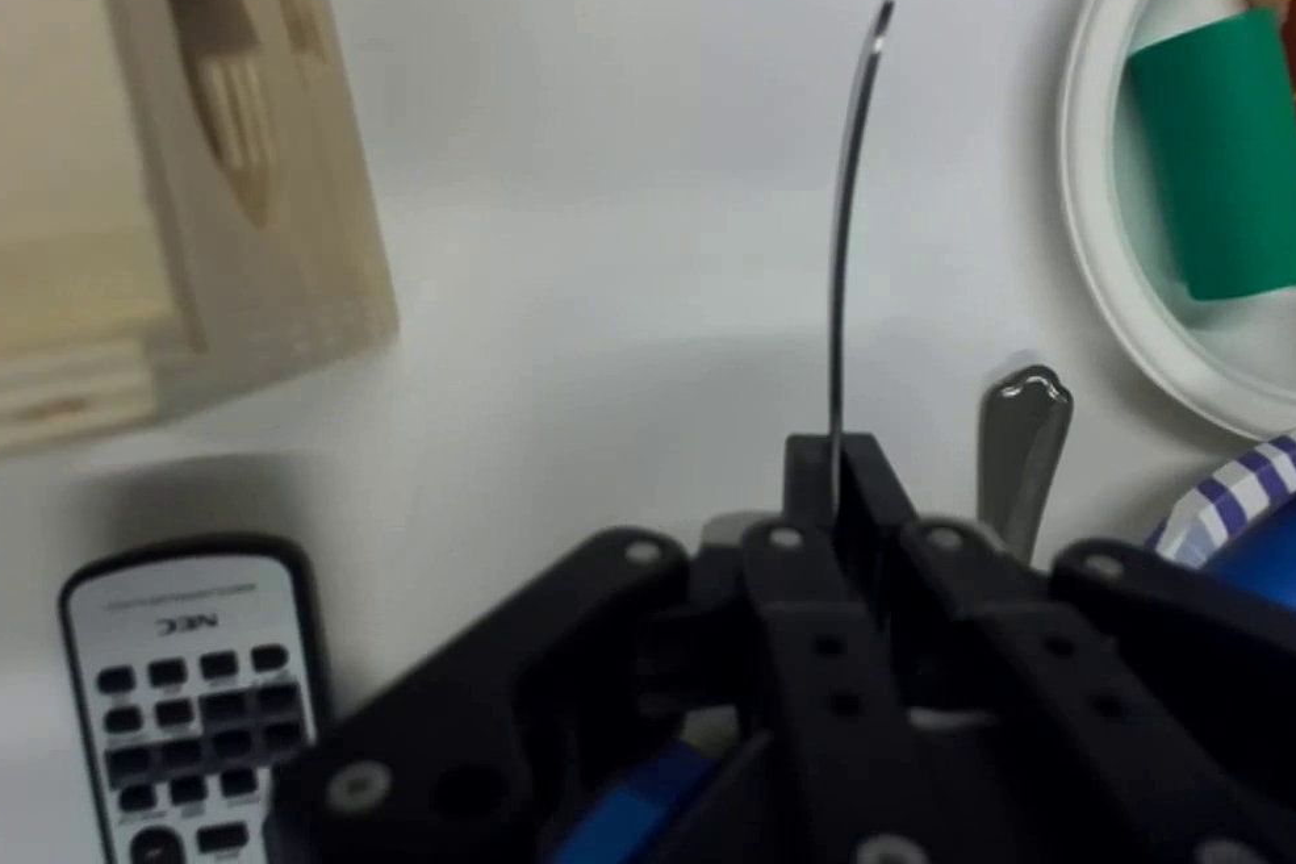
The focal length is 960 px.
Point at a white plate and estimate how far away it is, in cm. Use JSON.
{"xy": [1276, 359], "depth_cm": 24.4}
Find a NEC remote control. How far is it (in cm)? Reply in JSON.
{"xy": [191, 612], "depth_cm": 19.8}
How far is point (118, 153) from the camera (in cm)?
9.1
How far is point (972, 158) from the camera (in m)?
0.233
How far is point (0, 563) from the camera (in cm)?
21.7
